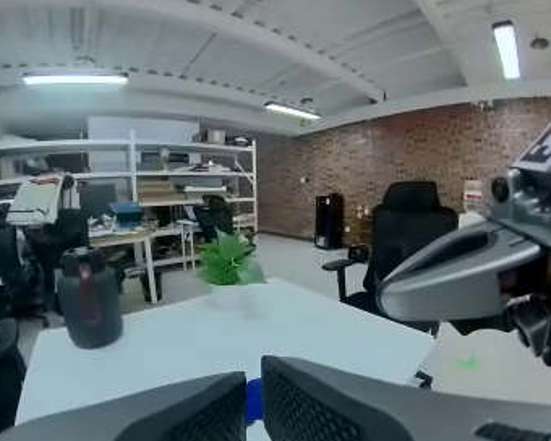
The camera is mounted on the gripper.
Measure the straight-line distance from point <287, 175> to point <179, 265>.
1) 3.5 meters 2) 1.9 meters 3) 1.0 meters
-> 1
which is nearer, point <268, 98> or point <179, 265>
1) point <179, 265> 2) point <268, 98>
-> 1
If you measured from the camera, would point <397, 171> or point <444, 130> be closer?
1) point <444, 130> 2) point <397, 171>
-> 1
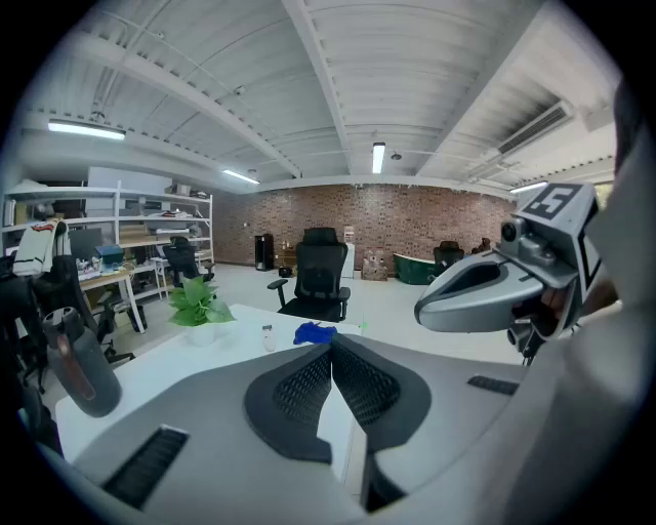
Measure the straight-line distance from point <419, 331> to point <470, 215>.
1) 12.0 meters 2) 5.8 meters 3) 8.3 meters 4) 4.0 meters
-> 4
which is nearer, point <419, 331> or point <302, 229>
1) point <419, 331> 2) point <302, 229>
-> 1
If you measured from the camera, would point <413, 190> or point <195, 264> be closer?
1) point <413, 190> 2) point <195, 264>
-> 2
